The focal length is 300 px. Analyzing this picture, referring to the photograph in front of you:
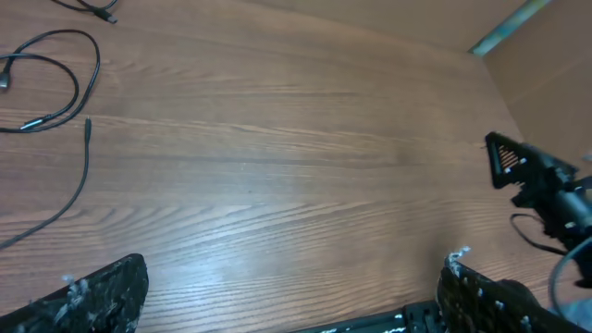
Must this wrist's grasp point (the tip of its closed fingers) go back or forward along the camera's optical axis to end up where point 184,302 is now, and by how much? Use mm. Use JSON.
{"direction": "forward", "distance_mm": 330}

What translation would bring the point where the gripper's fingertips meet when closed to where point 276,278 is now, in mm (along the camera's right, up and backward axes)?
(-33, -147, -390)

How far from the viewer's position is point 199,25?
65.4 centimetres

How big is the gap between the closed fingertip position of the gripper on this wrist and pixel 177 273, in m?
0.40

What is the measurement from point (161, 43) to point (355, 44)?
50.3 centimetres

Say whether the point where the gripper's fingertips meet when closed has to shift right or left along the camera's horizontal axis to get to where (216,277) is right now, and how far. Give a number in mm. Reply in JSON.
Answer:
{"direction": "left", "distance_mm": 120}

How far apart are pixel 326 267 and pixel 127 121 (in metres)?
0.42

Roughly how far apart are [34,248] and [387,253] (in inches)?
21.90

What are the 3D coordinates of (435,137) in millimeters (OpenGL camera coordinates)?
(363, 78, -785)

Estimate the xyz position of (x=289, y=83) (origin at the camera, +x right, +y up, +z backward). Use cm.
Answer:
(-1.8, 18.8, -67.7)

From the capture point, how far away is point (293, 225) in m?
0.54

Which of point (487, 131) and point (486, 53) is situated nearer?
point (487, 131)

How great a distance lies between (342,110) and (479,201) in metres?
0.41

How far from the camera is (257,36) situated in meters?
0.71

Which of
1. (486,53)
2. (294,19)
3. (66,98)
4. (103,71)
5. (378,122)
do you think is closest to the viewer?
(66,98)

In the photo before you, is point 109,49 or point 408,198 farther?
point 408,198

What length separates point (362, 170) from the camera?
0.65 m

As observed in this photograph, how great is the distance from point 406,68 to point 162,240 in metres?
0.78

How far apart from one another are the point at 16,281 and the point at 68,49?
384mm

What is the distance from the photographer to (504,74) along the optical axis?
3.306ft

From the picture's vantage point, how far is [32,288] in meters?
0.37

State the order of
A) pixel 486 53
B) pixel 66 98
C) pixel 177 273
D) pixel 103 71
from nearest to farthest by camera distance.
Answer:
pixel 177 273 → pixel 66 98 → pixel 103 71 → pixel 486 53

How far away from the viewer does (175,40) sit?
0.61 meters

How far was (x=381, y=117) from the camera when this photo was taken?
2.433 ft

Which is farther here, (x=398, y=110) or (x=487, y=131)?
(x=487, y=131)

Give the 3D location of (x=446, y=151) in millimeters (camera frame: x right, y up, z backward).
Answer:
(388, 41, -777)

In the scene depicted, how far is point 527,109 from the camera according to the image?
3.078 feet
